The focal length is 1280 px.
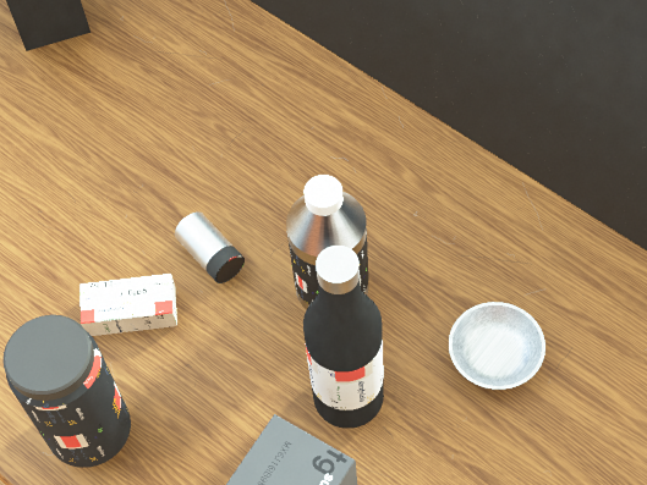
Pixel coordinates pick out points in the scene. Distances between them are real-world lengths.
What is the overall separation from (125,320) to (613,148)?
1.949ft

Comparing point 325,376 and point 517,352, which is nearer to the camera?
point 325,376

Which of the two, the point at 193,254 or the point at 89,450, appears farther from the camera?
the point at 193,254

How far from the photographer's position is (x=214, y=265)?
3.690 ft

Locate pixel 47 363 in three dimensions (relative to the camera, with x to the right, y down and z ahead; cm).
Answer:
(-20.3, 8.9, 94.7)

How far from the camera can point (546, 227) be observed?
116.0 cm

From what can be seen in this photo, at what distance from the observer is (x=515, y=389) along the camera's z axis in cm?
108.2

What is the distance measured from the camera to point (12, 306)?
1148 millimetres

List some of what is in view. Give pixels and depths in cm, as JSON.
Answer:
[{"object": "box", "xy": [129, 304], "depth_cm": 111.2}, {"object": "jar", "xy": [67, 390], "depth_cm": 94.2}, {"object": "bottle", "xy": [322, 230], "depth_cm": 101.8}, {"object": "bowl", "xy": [497, 345], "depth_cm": 109.9}]

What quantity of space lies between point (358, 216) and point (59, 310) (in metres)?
0.29

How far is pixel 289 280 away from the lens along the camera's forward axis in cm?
114.6

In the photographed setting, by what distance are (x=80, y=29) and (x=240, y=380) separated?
41.9 cm

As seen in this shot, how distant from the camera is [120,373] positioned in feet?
3.64

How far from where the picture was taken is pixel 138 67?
4.184 ft

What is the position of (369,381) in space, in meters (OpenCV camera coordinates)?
(0.037, 0.110, 1.006)

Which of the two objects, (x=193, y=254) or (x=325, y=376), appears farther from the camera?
(x=193, y=254)

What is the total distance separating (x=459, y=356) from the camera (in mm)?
1087
